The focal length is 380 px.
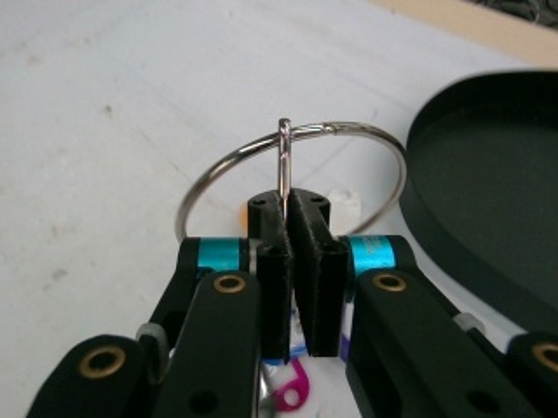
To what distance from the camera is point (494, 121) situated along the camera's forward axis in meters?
0.263

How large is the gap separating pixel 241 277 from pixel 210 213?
0.555ft

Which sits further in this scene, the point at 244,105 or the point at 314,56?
the point at 314,56

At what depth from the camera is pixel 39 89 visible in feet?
1.051

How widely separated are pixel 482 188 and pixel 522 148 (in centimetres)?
4.3

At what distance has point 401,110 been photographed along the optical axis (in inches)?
10.83

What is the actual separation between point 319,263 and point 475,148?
8.35 inches

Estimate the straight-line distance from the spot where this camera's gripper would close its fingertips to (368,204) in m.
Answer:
0.133

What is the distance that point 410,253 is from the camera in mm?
85

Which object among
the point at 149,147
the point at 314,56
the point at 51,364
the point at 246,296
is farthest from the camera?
the point at 314,56

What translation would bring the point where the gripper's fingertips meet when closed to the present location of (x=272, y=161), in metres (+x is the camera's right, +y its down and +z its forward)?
(-0.003, -0.039, 0.143)

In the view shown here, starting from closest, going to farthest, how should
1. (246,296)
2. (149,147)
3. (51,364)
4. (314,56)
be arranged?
(246,296)
(51,364)
(149,147)
(314,56)

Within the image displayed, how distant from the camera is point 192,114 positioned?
0.944 feet

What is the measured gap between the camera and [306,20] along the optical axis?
0.347m

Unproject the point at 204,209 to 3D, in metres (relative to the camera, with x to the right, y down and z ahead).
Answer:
(-0.047, 0.001, 0.238)

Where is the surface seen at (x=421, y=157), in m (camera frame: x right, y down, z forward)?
(0.090, -0.033, 0.250)

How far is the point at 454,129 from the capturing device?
0.261 metres

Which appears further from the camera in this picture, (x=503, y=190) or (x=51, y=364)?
(x=503, y=190)

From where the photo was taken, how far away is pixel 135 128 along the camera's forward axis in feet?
0.929

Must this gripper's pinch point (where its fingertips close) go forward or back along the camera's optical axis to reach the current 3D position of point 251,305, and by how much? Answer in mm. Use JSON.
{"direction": "back", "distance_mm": 49}

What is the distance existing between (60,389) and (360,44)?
331 millimetres

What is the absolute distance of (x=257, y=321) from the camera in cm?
6.1

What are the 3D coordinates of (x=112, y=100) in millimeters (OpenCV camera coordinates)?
(-139, -91, 304)

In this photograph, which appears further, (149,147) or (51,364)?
(149,147)

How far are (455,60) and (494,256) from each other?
167mm

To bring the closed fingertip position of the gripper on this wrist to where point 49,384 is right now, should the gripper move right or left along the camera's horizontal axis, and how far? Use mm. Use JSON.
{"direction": "left", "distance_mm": 29}

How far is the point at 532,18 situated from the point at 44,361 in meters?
1.698
